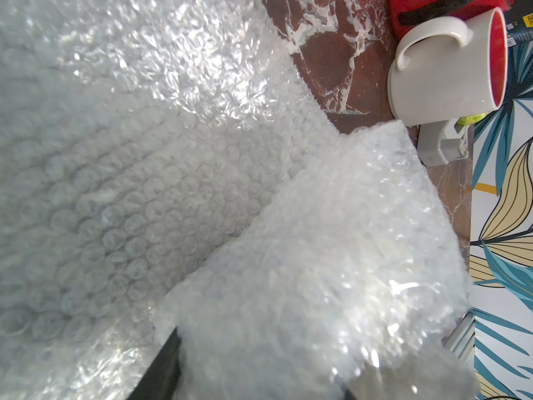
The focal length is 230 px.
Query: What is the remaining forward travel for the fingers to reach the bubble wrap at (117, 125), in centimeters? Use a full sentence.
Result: Along the tool axis, the bubble wrap at (117, 125) sits beyond the tool tip by 5 cm.
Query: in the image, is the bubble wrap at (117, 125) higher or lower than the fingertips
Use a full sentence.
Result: In the image, the bubble wrap at (117, 125) appears higher than the fingertips.
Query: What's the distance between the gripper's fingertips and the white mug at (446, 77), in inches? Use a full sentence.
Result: Distance from the claw tips to the white mug at (446, 77) is estimated at 11 in.
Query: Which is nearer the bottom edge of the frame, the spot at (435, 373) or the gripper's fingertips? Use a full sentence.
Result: The spot at (435, 373) is closer to the bottom edge than the gripper's fingertips.
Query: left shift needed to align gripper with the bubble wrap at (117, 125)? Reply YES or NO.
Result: YES.
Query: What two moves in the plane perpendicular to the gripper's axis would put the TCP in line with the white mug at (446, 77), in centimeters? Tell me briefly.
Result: The gripper should go 20 cm right and 9 cm up.
